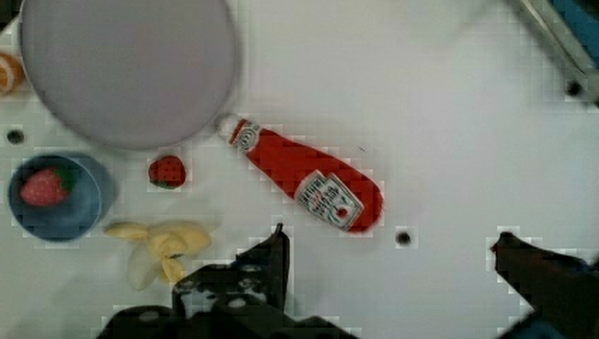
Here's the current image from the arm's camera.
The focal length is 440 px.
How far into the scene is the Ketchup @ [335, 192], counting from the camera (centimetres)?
52.0 cm
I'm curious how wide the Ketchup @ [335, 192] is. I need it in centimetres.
6.4 cm
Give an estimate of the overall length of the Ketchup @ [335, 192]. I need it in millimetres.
225 mm
